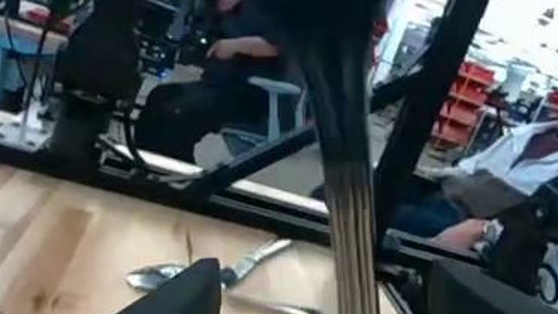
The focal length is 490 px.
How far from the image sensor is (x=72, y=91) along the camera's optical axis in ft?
1.69

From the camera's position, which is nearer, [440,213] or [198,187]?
[198,187]

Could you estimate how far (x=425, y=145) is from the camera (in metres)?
0.59

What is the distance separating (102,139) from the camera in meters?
0.56

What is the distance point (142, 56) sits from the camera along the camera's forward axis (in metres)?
0.53

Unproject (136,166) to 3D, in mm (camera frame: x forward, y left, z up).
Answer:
(586, 171, -12)

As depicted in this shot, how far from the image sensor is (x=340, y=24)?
0.08m

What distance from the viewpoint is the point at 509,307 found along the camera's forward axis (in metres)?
0.08

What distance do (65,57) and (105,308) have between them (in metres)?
0.27

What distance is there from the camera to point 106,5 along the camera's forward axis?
1.635 ft

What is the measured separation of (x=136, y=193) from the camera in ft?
1.85

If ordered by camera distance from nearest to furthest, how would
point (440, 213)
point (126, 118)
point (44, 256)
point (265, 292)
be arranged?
point (44, 256) → point (265, 292) → point (126, 118) → point (440, 213)

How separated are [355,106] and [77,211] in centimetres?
45.5

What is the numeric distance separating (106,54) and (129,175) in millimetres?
141

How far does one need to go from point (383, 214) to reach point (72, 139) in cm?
38.2

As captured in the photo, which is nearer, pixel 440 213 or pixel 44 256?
pixel 44 256

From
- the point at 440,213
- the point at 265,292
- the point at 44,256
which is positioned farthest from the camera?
the point at 440,213

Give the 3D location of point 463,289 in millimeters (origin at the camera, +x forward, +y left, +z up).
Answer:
(87, -34, -24)

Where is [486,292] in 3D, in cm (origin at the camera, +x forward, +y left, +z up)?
(8.4, -3.7, -2.4)

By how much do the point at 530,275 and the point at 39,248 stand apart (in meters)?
0.63

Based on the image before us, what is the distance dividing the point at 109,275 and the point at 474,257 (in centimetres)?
54.1

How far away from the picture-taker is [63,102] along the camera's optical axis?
0.52 meters

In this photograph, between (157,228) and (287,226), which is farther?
(287,226)
